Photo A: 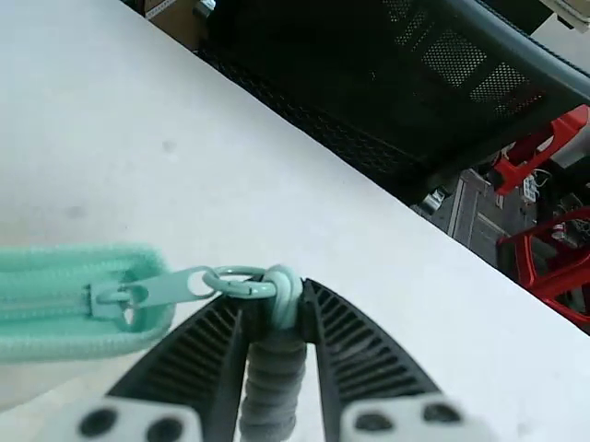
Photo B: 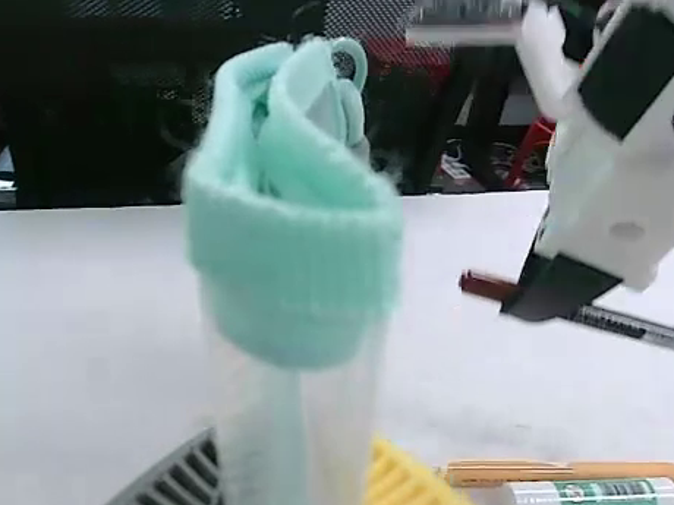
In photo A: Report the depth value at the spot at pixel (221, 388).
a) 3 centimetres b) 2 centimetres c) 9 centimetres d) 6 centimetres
c)
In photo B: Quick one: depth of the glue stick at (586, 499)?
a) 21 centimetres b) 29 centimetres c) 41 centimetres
b)
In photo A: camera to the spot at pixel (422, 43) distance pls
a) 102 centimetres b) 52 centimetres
b)
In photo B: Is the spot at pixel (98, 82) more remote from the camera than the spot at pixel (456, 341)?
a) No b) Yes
b)
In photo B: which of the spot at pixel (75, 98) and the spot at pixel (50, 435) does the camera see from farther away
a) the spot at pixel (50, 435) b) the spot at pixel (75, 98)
b)
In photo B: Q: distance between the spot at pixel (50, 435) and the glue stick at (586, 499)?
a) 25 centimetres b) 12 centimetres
a)
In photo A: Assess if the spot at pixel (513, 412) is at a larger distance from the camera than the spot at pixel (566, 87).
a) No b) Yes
a)
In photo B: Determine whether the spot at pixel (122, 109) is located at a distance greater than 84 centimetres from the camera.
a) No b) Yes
a)
